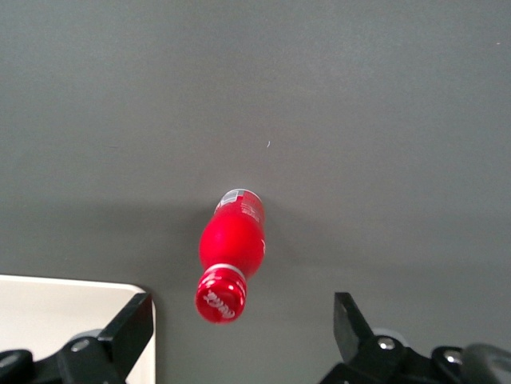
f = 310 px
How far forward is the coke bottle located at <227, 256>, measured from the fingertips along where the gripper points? roughly 44 millimeters
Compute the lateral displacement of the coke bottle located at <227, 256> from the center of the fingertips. left 11 millimeters
